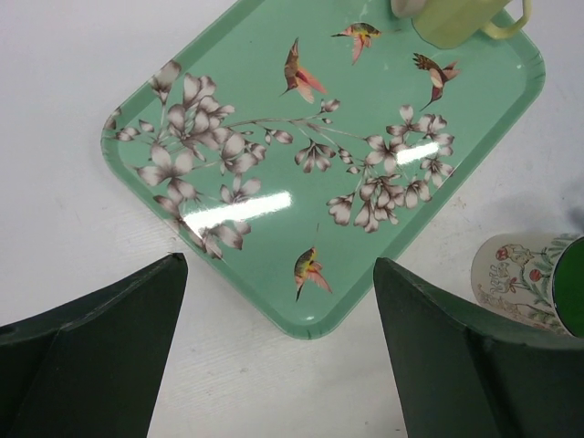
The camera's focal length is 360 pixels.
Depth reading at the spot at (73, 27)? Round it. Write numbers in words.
thirty-five centimetres

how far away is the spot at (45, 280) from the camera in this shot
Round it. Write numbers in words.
thirty-four centimetres

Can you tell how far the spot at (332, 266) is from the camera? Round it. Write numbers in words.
thirty-nine centimetres

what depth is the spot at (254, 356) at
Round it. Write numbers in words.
thirty-seven centimetres

